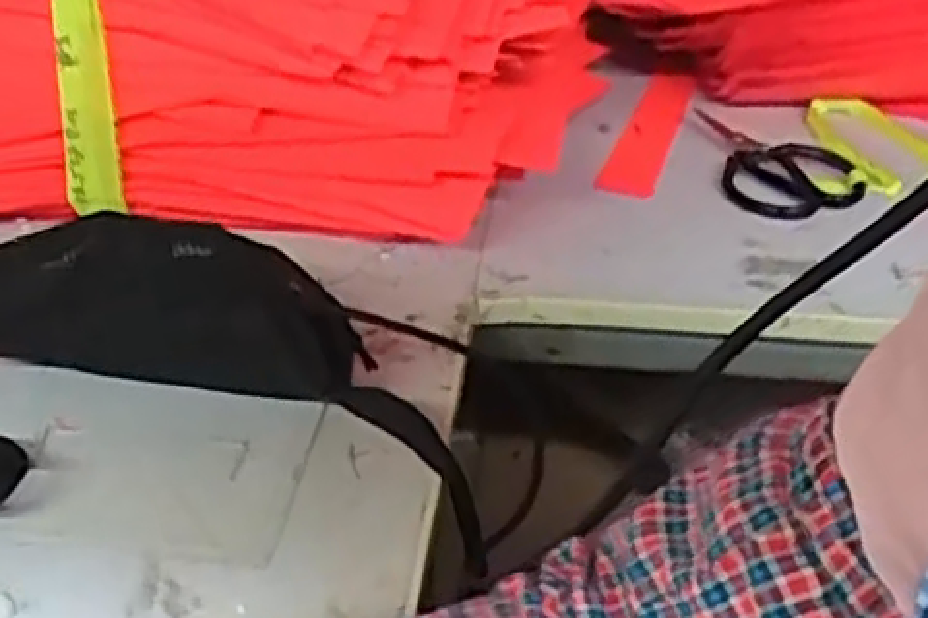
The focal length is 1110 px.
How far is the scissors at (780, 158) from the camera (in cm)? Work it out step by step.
Opposite edges: (692, 113), (856, 166)
True size across the view ≈ 13.6 cm
Apparent size = √((856 - 692)² + (166 - 113)²) = 172 px
Depth = focal length · true size / apparent size = 1110 · 13.6 / 172 = 87.8 cm
